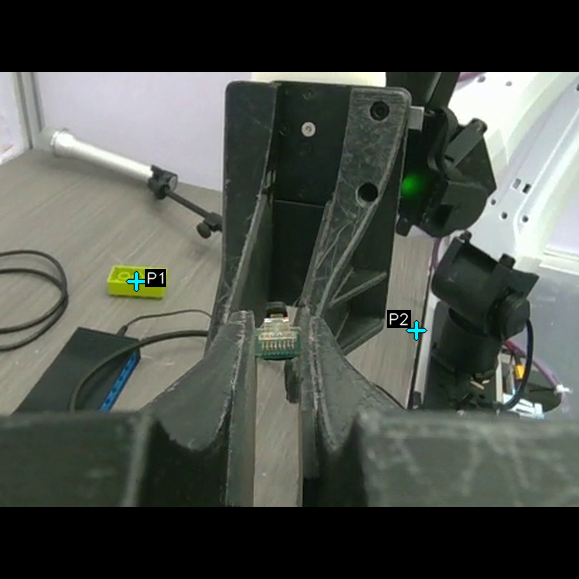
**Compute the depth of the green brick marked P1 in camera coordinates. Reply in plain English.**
Roughly 24.7 in.

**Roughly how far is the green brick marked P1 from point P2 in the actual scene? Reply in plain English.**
I get 13.0 in.

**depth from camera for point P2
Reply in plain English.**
Around 25.2 in.

